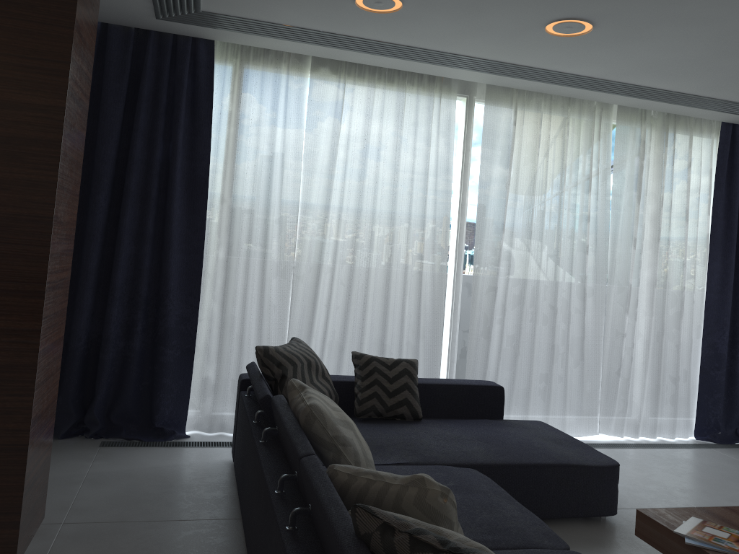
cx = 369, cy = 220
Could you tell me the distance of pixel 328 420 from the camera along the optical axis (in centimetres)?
229

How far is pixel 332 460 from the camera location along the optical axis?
2.29 meters

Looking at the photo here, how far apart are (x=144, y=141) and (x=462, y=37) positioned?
2068 millimetres

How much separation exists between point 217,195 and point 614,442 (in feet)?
11.2

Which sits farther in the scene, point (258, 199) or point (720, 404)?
point (720, 404)

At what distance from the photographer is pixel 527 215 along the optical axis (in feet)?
15.4

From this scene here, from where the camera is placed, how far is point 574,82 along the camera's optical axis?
441cm

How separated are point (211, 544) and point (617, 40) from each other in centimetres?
324

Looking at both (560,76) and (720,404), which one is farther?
(720,404)

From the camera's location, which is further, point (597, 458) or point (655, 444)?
point (655, 444)

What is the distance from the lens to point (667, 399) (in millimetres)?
4998

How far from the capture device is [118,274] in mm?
3921

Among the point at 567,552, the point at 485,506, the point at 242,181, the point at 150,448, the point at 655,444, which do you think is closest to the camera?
the point at 567,552

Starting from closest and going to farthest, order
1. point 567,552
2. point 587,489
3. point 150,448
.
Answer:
1. point 567,552
2. point 587,489
3. point 150,448

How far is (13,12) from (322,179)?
7.62 ft

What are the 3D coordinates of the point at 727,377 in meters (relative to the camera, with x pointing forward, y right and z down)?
(5.18, 2.91, 1.28)

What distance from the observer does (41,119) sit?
2.39 metres

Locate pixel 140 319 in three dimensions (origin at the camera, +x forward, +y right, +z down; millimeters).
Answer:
(3982, -1431, 619)

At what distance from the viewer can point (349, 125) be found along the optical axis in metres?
4.44

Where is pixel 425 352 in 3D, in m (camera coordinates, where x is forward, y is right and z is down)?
(4.56, 0.40, 0.95)

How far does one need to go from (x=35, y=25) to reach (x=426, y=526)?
2.20 meters

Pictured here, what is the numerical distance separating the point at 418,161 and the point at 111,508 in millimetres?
2874

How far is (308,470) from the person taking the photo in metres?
1.86
